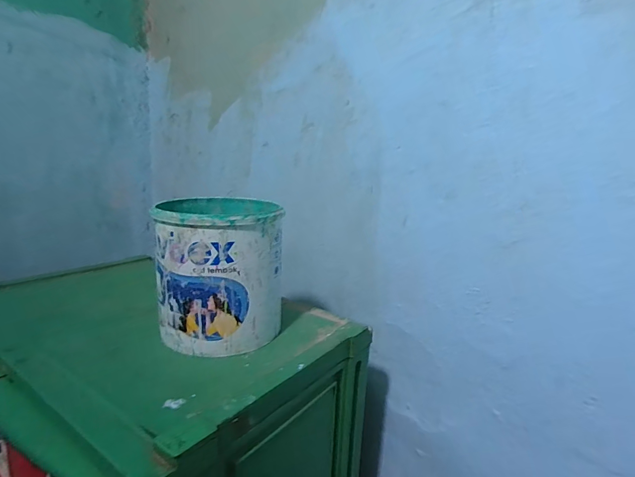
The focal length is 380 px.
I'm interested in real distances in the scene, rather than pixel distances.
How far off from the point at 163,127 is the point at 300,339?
33.85 inches

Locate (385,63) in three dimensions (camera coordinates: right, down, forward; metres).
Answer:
(0.115, -0.295, 0.651)

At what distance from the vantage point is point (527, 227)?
56.1 cm

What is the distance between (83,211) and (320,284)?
75.1 centimetres

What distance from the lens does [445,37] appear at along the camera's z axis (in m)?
0.590

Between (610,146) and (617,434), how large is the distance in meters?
0.379

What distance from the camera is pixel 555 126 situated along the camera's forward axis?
52.0 cm

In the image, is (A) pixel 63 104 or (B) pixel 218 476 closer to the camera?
(B) pixel 218 476

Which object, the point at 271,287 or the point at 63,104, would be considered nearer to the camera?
the point at 271,287

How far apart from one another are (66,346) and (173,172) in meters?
0.608

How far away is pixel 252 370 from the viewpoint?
1.547 feet

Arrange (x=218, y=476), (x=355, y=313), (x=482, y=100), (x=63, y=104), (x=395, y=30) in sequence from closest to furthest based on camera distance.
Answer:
(x=218, y=476), (x=482, y=100), (x=395, y=30), (x=355, y=313), (x=63, y=104)

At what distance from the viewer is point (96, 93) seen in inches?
40.42

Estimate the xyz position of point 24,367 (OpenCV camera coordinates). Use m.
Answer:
(-0.367, 0.161, 0.475)

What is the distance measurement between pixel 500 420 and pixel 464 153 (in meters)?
0.423

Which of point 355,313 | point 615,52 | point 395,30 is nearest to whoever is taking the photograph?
point 615,52

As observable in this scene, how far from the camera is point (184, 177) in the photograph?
3.512 feet

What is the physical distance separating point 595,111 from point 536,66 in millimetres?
97

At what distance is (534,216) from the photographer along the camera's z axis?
55.3 centimetres

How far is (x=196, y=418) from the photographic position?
371 mm

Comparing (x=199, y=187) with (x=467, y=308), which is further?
(x=199, y=187)

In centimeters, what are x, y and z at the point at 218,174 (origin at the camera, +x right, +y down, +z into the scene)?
(-24.6, -15.8, 95.3)

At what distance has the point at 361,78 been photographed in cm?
68.6
